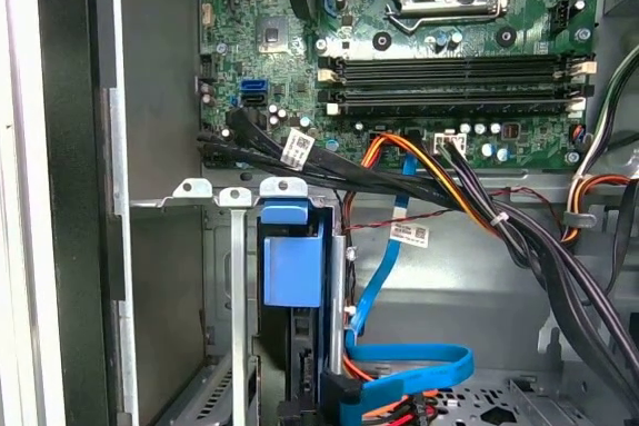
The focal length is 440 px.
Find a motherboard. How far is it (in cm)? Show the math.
Pixel: (479, 62)
Edges: (200, 74), (590, 74)
Apparent size = 590 − 200 = 390 px
Actual size ≈ 23.8 cm
Depth = focal length × actual size ÷ apparent size = 440 × 23.8 ÷ 390 = 26.9 cm
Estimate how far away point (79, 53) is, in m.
0.148
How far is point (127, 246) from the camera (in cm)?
16.2
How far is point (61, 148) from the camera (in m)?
0.153
